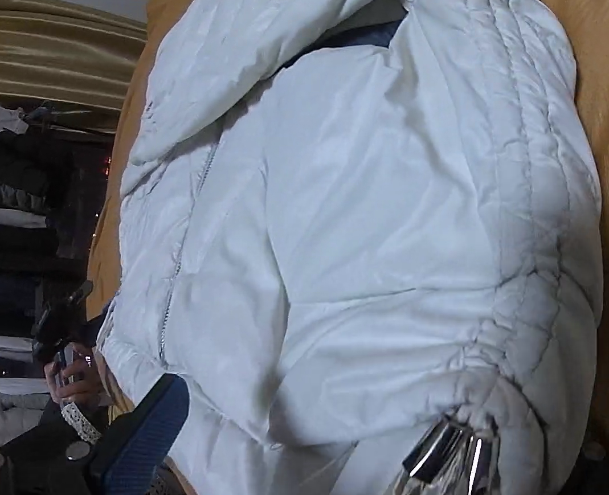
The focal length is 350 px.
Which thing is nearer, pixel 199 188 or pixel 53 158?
pixel 199 188

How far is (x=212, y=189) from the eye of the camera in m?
0.25

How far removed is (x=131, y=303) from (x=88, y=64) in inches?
67.93

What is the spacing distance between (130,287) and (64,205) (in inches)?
48.32

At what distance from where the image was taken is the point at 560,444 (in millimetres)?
71

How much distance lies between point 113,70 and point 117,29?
0.826 feet

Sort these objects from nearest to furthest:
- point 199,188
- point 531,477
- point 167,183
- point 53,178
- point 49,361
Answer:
point 531,477 → point 199,188 → point 167,183 → point 49,361 → point 53,178

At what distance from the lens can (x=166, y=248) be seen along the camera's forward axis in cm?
29.8

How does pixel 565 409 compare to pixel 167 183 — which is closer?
pixel 565 409

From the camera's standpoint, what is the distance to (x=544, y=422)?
73 mm

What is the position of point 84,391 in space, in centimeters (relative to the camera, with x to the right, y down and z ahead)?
(-36.6, 22.2, 45.3)

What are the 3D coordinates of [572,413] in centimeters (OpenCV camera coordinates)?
(8.0, 4.9, 7.3)

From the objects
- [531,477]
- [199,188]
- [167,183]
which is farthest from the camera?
[167,183]

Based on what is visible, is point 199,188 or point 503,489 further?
point 199,188

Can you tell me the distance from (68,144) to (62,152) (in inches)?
2.20

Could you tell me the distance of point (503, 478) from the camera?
70mm

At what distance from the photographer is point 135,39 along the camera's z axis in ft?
4.83

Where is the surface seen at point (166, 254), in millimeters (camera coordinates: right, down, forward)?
(-121, 5, 290)

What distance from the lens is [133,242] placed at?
1.355 feet

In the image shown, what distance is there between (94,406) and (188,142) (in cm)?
44.3

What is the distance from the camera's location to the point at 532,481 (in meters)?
0.07

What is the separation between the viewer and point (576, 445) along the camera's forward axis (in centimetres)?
7.1

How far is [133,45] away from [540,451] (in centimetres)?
206.4
